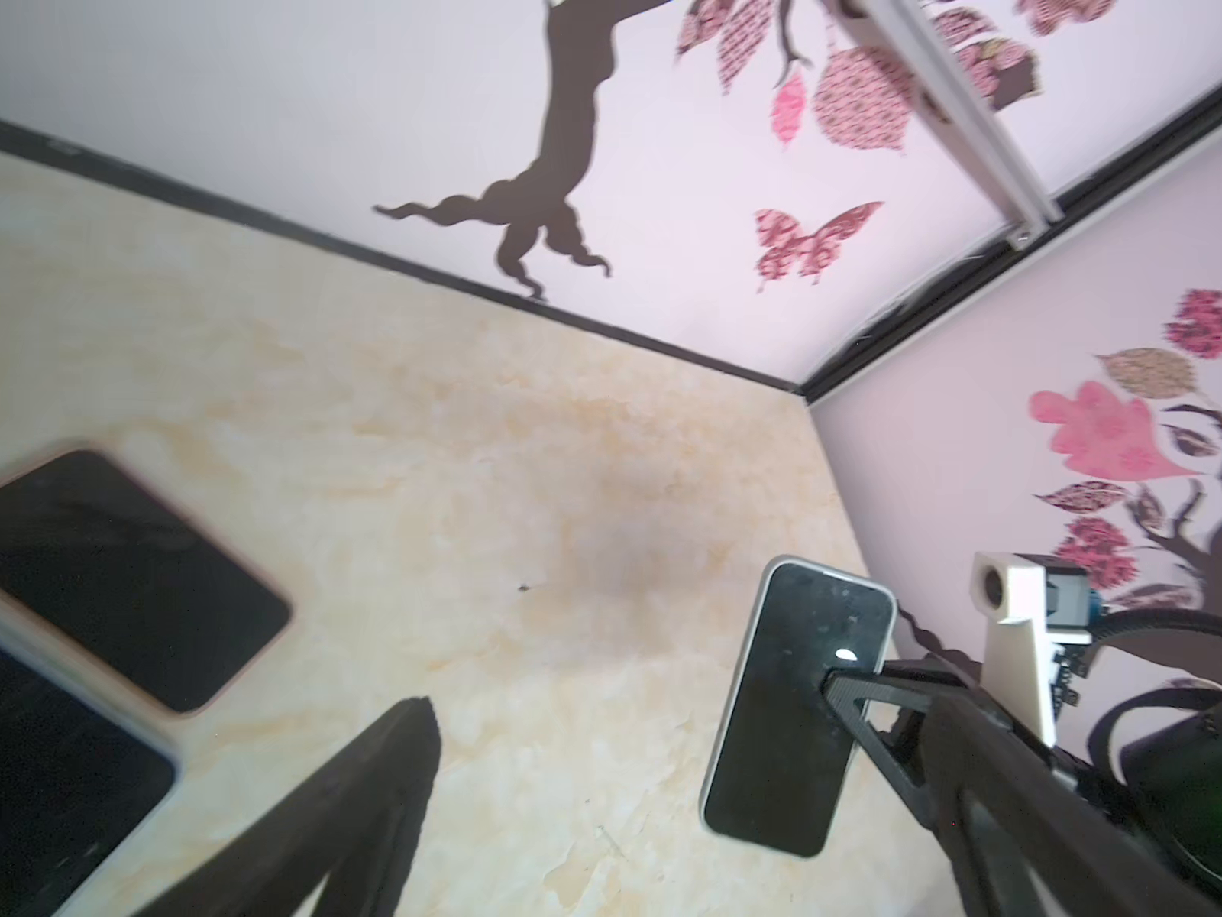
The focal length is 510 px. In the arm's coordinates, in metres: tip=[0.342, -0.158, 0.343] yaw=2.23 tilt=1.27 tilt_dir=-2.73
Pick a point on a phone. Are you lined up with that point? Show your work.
Phone: at (819, 625)
Going straight down, the gripper lands at: (317, 855)
Offset right in the picture: about 0.164 m
Offset up in the picture: about 0.086 m
Picture right, in the arm's axes = (cos(yaw), sin(yaw)) = (cos(2.23), sin(2.23)) = (-0.612, 0.790)
Picture up, in the arm's axes = (-sin(yaw), cos(yaw)) = (-0.790, -0.612)
Move = offset right * picture right + offset up * picture up = 0.164 * (-0.612, 0.790) + 0.086 * (-0.790, -0.612) = (-0.168, 0.077) m
Target = tip + move = (0.342, -0.158) + (-0.168, 0.077) = (0.174, -0.081) m
Distance to move = sqrt((-0.168)^2 + 0.077^2) = 0.185 m
Lined up (within 0.02 m)? 0.185 >= 0.02, so no
